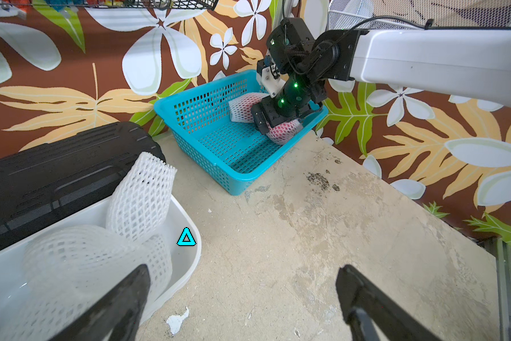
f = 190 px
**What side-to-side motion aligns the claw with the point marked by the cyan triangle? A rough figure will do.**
About 9 centimetres left.

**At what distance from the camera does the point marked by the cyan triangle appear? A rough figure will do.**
The point marked by the cyan triangle sits about 29 centimetres away.

